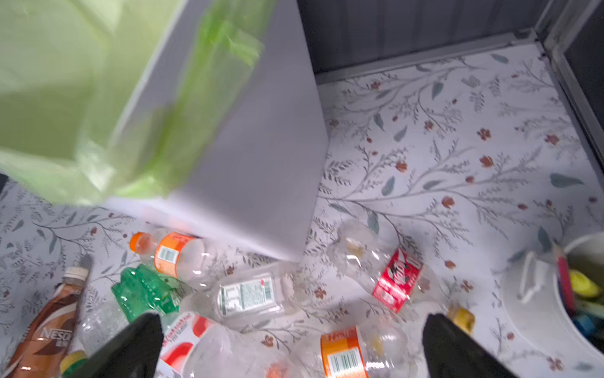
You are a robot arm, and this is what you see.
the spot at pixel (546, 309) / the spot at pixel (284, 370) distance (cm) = 24.1
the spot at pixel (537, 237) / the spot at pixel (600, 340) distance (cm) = 11.8
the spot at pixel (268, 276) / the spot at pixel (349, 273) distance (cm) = 11.0
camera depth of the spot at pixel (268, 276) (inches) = 12.9
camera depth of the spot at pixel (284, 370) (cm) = 29.4
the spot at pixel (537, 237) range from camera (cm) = 32.7
